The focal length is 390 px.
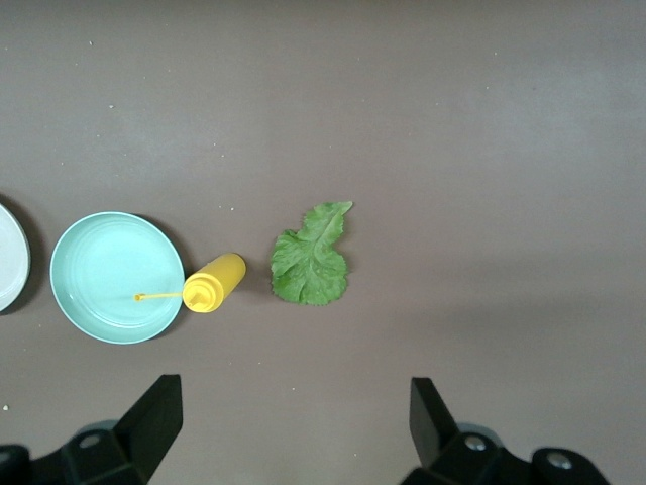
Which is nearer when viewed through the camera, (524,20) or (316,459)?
(524,20)

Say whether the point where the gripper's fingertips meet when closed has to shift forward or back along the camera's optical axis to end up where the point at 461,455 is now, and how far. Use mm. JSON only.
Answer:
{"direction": "back", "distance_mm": 64}

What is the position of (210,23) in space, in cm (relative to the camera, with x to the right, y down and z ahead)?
(-15.9, -30.5, 53.5)

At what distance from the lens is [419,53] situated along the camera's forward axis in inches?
21.16

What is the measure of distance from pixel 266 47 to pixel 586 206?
1.682ft

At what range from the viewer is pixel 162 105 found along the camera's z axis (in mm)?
553

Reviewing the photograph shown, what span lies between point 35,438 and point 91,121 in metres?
0.520

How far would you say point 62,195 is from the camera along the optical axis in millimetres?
575

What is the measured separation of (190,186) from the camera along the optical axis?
57.0 cm

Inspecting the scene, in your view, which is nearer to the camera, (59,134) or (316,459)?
(59,134)

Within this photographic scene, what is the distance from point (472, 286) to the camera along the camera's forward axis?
587 mm

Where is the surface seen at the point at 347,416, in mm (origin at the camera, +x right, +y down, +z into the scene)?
(35, 276, 623)

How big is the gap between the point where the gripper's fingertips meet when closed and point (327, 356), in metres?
0.459

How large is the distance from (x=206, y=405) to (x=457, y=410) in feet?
1.318

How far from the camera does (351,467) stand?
2.088ft

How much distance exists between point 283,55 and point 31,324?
1.850ft

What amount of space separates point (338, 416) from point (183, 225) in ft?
1.262

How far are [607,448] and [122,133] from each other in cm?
89.4

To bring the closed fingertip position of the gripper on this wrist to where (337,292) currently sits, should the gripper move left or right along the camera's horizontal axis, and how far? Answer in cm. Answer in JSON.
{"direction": "right", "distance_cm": 2.8}

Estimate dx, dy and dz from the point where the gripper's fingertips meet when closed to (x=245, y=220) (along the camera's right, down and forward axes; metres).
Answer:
(-0.107, -0.094, 0.413)

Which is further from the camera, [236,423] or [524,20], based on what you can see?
[236,423]

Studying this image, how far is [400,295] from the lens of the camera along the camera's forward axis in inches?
23.26

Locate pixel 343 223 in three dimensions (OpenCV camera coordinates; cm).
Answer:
(2.6, -3.0, 57.6)

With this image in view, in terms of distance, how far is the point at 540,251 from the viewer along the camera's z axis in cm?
57.7

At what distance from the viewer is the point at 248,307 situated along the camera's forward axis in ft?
1.961
